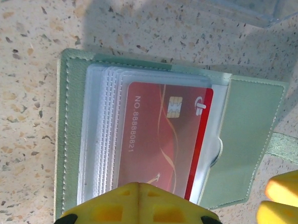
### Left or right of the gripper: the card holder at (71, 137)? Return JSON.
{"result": "left"}

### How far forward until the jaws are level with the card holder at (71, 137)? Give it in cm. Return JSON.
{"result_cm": 1.0}

